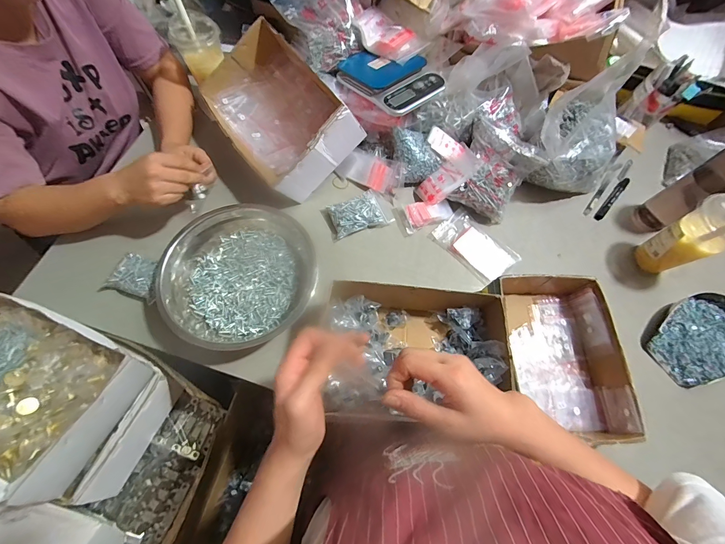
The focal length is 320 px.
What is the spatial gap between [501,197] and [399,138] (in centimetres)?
23.0

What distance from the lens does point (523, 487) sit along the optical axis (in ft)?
0.804

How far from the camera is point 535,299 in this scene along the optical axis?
23.00 inches

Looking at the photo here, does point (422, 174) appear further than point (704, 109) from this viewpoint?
No

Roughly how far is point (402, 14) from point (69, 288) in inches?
33.58

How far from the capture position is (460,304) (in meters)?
0.537

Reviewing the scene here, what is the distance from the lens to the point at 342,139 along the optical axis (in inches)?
22.34

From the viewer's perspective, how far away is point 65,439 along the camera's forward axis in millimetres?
400

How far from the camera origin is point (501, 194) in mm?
611

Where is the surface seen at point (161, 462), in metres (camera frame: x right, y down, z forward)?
(-0.356, 0.338, 0.560)

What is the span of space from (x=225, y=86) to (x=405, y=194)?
16.76 inches

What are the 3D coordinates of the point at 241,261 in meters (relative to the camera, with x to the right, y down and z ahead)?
(-0.219, -0.020, 0.572)

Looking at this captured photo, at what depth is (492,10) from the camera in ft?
1.863

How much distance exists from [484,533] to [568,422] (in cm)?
37.3

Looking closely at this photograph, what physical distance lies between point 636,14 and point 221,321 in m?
1.072

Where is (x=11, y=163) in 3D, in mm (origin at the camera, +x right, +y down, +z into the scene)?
(-563, -175, 506)

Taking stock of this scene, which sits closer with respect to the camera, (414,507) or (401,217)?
(414,507)

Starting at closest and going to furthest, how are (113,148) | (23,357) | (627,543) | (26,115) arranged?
(627,543)
(23,357)
(26,115)
(113,148)

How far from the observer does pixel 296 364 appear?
32.2 centimetres

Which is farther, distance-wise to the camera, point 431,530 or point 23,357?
point 23,357

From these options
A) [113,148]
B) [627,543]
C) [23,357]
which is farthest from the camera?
[113,148]

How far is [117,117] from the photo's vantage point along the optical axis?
64.0 cm

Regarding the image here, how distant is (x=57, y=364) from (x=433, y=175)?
2.388 feet
